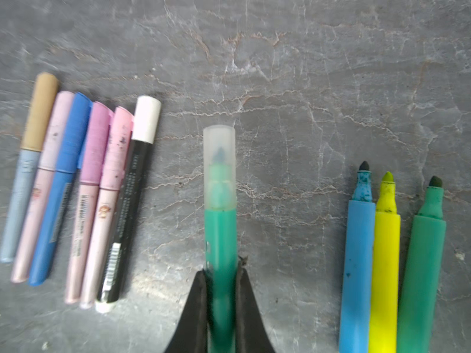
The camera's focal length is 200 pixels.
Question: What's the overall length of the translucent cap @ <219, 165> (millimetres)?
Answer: Estimated 35 millimetres.

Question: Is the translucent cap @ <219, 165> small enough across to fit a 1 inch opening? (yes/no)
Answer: yes

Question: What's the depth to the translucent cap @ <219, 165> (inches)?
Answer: I'd estimate 3.4 inches.

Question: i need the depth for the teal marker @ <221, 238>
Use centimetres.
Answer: 8.5 centimetres or so.

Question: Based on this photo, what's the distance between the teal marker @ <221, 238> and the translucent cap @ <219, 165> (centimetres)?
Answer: ~3.0 centimetres

